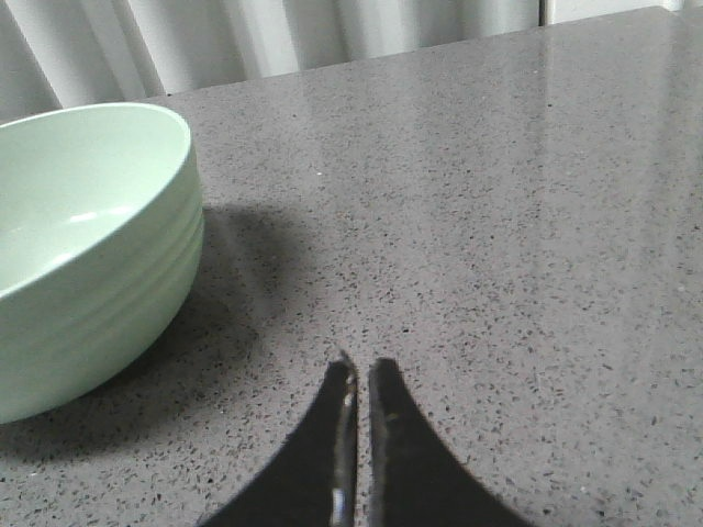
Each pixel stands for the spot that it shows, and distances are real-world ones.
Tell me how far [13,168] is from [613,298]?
1.102ft

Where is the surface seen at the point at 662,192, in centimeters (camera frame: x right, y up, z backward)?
(17.5, 3.4, -30.9)

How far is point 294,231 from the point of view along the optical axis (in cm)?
34.8

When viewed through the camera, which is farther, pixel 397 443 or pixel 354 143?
pixel 354 143

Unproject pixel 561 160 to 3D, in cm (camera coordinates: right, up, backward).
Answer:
(13.6, 6.0, -35.8)

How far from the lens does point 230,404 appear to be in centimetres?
24.2

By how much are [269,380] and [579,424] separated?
132 millimetres

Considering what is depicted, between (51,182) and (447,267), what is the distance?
0.794 ft

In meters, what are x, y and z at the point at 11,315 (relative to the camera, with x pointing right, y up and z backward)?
(-0.113, -0.021, -0.177)

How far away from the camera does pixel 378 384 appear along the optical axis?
9.8cm

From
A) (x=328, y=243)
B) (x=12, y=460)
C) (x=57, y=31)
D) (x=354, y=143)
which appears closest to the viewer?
(x=12, y=460)

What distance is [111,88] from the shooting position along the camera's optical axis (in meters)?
0.652

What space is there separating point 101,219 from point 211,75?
0.355 meters

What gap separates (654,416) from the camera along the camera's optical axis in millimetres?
201

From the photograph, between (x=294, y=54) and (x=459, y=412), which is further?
(x=294, y=54)

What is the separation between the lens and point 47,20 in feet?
1.945

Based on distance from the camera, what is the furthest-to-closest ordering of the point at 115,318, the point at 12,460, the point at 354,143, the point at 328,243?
the point at 354,143 → the point at 328,243 → the point at 12,460 → the point at 115,318

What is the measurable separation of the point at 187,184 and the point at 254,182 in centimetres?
17.8

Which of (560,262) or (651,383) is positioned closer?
(651,383)

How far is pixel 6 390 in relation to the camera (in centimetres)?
19.6

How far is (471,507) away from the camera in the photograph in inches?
2.51

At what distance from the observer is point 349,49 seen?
62.9cm

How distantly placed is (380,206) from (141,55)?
1.398 ft
